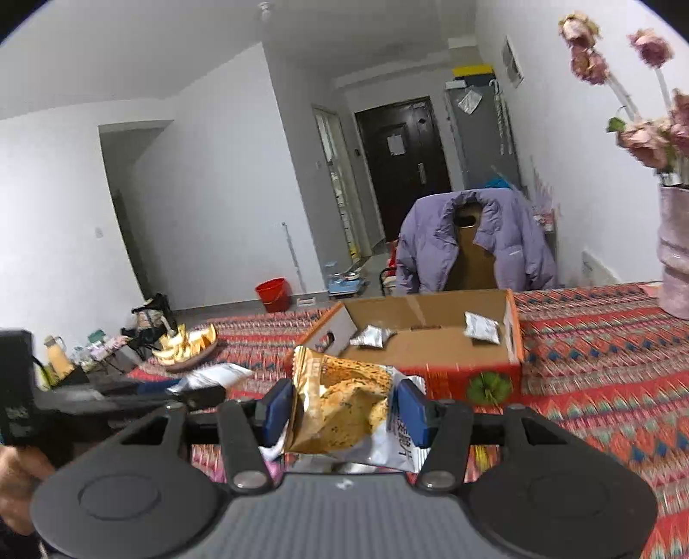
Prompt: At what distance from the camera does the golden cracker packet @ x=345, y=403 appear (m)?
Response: 0.13

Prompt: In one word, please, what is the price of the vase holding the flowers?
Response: Unknown

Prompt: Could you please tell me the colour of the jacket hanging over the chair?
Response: Light purple

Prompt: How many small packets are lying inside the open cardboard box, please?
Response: There are two small packets in the box.

